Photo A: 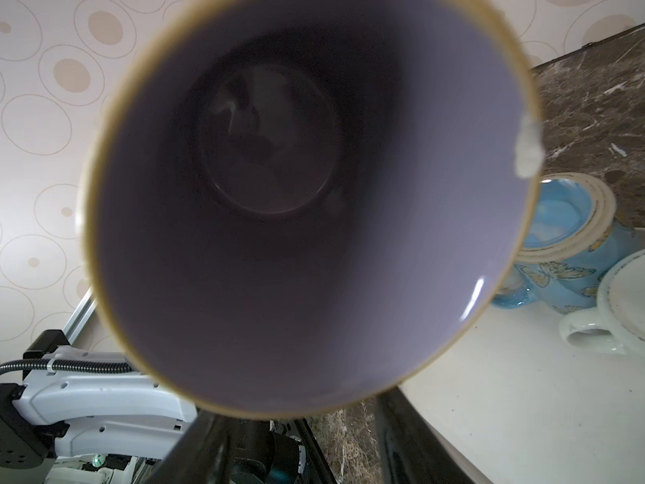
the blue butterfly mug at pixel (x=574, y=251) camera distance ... 21 cm
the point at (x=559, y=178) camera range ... 24 cm
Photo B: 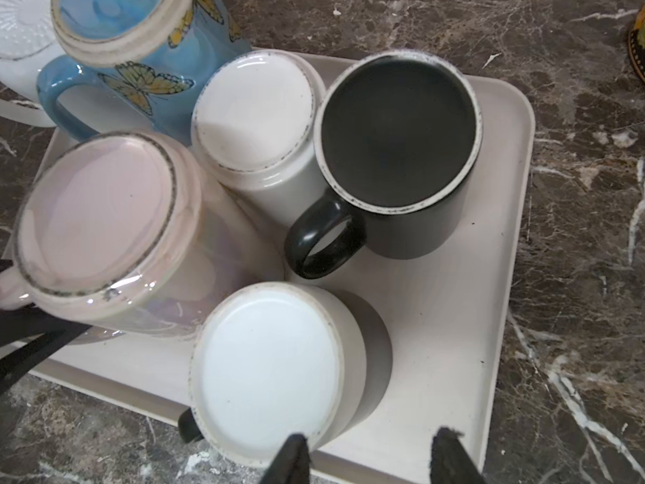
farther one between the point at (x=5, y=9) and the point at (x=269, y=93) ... the point at (x=5, y=9)
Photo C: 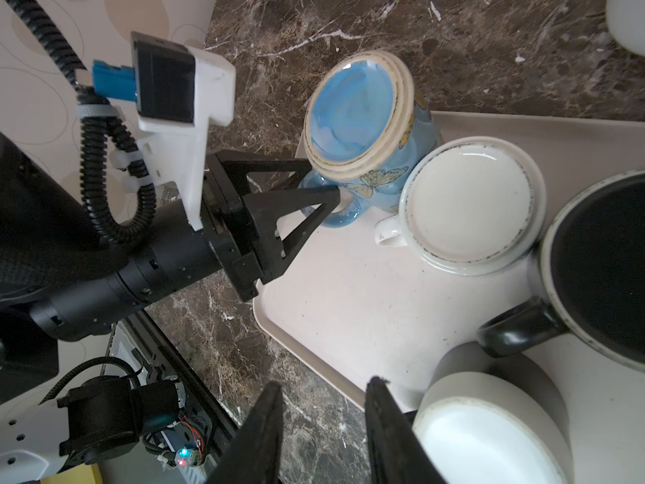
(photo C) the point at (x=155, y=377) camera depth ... 47 cm
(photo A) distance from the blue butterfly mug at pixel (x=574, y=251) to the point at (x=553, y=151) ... 26 cm
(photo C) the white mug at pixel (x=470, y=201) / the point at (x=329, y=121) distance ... 10 cm
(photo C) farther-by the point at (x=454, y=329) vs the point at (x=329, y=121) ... 4 cm
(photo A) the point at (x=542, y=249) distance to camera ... 22 cm
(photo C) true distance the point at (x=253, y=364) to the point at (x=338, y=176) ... 28 cm
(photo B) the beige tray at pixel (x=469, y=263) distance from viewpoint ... 23 cm
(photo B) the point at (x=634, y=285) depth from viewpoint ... 20 cm
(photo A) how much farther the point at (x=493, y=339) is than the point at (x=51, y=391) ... 8 cm
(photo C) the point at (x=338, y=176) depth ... 18 cm
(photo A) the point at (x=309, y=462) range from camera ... 43 cm
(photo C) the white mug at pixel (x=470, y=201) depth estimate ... 16 cm
